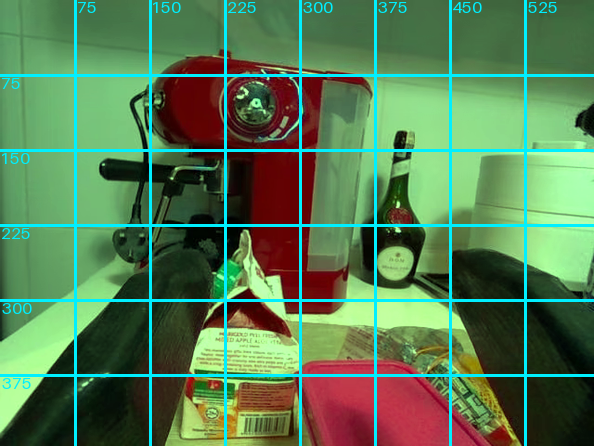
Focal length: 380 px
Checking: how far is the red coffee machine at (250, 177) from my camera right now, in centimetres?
43.6 centimeters
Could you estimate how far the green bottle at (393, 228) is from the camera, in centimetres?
57.1 centimeters
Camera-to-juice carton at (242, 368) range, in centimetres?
21.1 centimeters
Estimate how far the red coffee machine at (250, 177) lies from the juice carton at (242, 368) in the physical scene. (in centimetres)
26.3 centimeters
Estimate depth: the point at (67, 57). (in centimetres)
57.4 centimeters
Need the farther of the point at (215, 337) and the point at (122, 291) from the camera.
the point at (215, 337)
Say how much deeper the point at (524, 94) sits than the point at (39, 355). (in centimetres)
42.3 centimeters
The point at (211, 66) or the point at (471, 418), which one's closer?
the point at (471, 418)
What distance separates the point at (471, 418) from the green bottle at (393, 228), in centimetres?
38.7 centimeters
